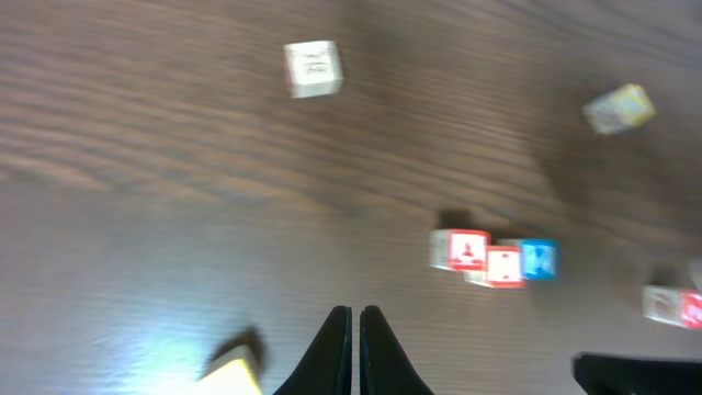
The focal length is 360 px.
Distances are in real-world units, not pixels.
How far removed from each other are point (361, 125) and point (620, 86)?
10.68 inches

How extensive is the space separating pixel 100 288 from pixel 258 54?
200 mm

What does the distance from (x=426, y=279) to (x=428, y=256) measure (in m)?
0.018

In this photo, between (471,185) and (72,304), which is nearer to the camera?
(72,304)

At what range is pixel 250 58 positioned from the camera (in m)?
0.273

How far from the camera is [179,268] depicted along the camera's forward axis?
9.74 inches

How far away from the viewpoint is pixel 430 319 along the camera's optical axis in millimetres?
283

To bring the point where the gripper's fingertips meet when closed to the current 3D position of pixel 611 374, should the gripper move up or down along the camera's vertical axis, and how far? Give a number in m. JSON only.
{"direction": "down", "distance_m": 0.063}

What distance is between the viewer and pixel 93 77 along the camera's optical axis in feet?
0.812

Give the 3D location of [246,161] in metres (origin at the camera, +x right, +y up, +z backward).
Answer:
(-0.080, 0.027, -0.264)

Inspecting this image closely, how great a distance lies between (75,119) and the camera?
0.794ft

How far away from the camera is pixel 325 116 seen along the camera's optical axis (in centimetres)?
28.1

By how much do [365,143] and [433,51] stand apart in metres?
0.105

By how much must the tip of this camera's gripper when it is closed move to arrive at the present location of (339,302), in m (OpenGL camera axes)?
(-0.010, -0.045, -0.174)

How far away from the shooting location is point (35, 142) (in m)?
0.236

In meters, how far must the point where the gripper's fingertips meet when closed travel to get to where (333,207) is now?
0.183

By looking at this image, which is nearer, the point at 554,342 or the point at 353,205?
the point at 353,205

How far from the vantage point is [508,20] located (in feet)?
1.079

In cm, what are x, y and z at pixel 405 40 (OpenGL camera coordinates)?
(4.3, 13.5, -30.4)

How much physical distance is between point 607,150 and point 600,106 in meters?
0.044

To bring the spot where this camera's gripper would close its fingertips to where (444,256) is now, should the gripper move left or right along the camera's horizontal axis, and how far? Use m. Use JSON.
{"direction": "right", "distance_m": 0.070}

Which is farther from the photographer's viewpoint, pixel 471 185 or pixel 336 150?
pixel 471 185

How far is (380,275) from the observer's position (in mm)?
278

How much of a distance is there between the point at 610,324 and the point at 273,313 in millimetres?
299

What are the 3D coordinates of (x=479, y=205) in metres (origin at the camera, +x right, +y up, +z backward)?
(0.107, -0.006, -0.303)
